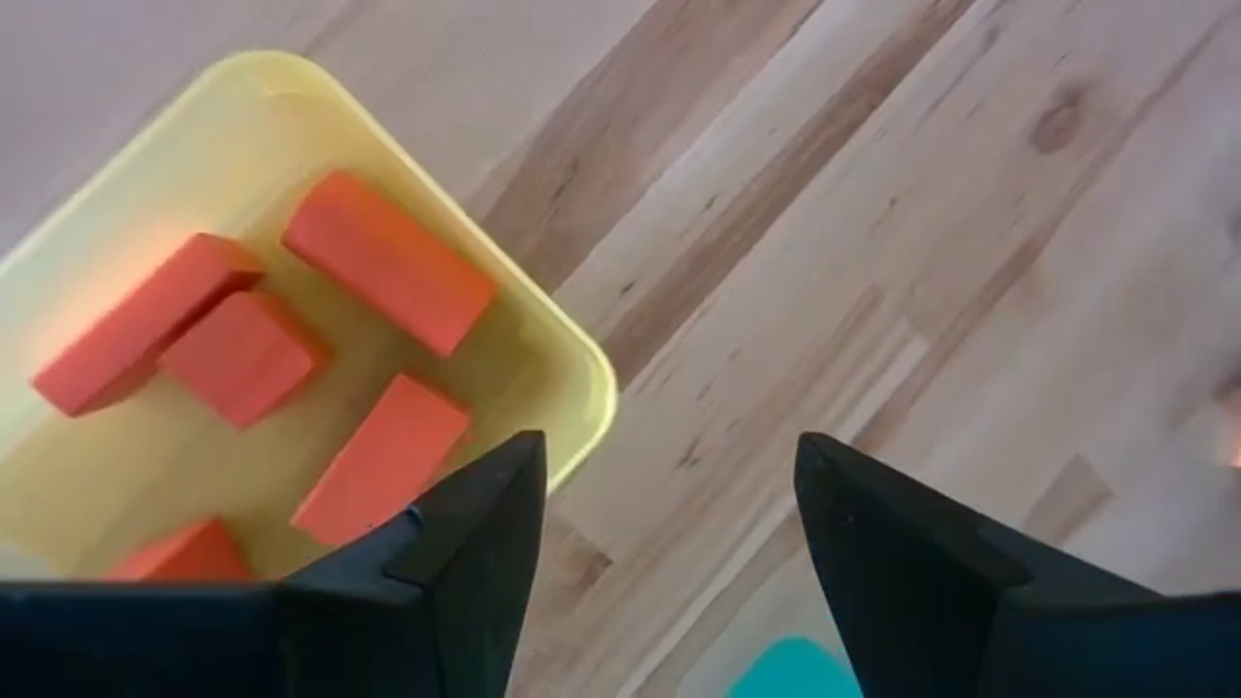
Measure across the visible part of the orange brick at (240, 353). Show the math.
Physical size: about 3.0 cm
Endpoints: (206, 319), (286, 398)
Size in pixels = sqrt((286 - 206)^2 + (398 - 319)^2) = 112 px
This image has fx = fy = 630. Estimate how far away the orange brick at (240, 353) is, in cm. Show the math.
Depth = focal length * physical size / size in pixels = 630 * 3.0 / 112 = 16.9 cm
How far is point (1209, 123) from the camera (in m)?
0.29
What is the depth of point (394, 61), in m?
0.21
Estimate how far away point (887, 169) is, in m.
0.25
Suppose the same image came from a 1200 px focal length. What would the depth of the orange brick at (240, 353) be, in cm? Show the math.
Depth = focal length * physical size / size in pixels = 1200 * 3.0 / 112 = 32.1 cm
